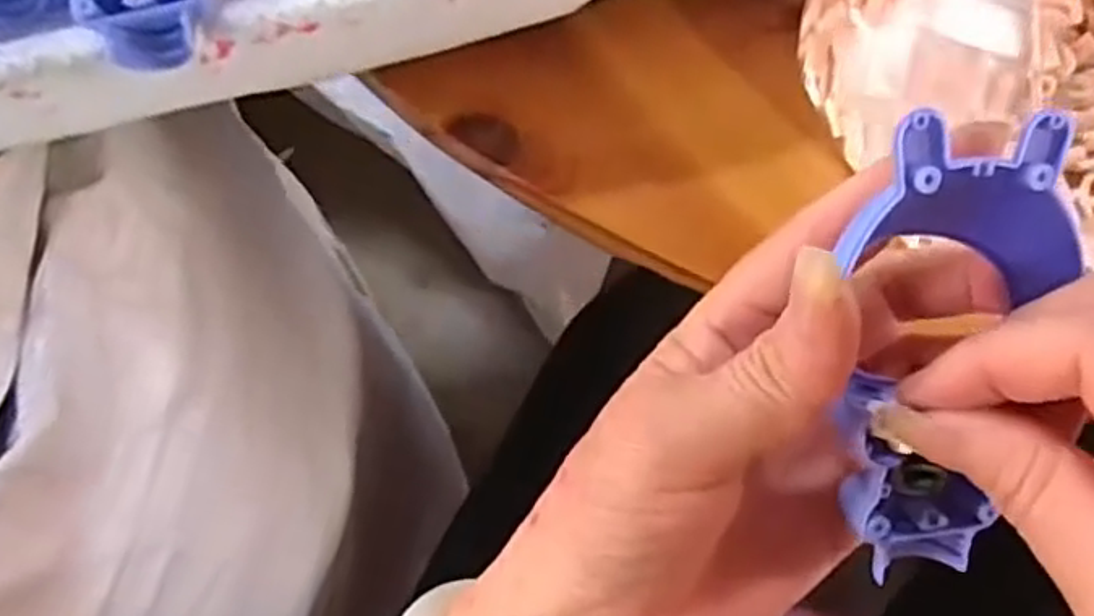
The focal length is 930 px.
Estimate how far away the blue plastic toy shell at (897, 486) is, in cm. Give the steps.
Edges: (933, 111), (942, 565)
True size ~ 9.8 cm
Apparent size = sqrt((942 - 933)**2 + (565 - 111)**2) = 454 px
Depth = focal length * true size / apparent size = 930 * 9.8 / 454 = 20.1 cm
